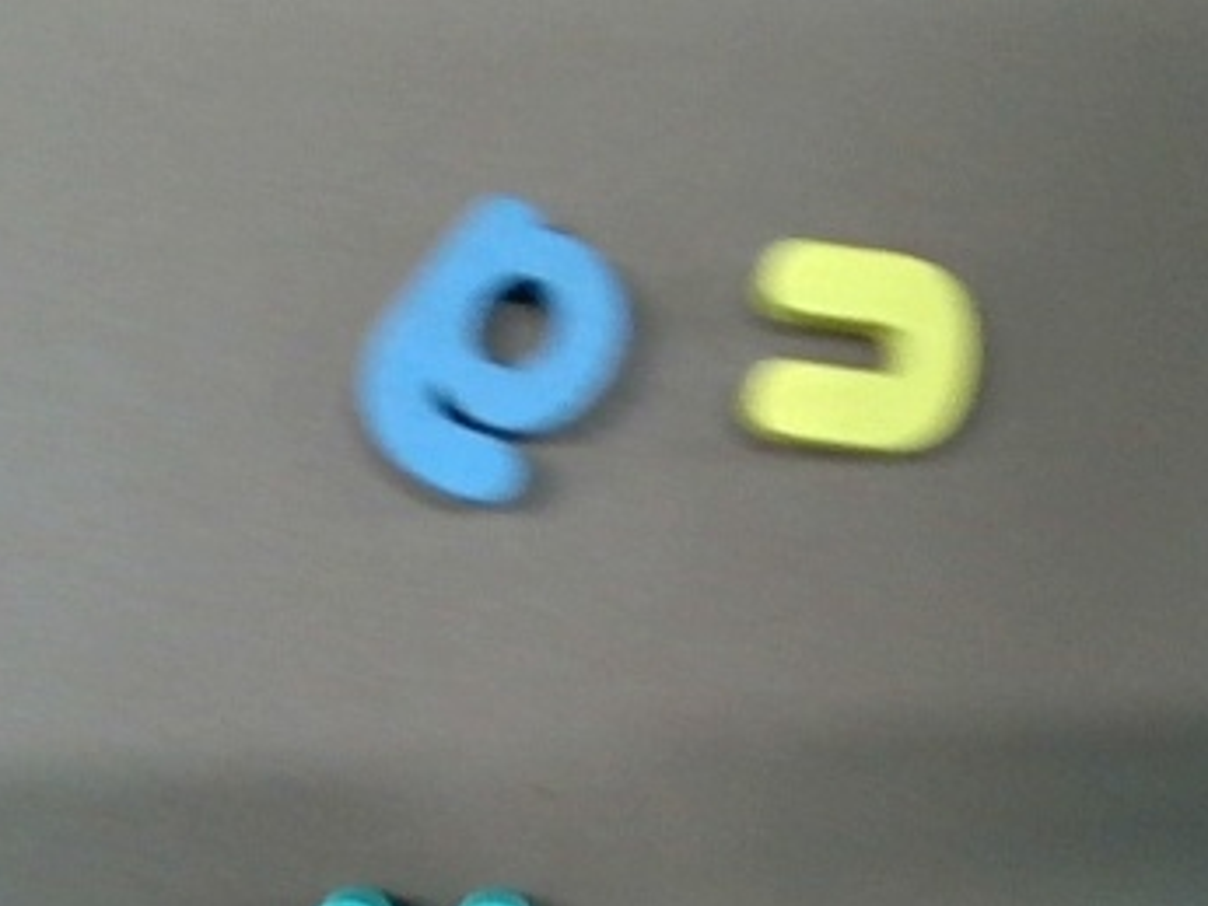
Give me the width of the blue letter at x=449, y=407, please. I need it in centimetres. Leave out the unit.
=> 3.3
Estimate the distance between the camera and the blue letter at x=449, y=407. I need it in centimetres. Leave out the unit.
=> 15.9
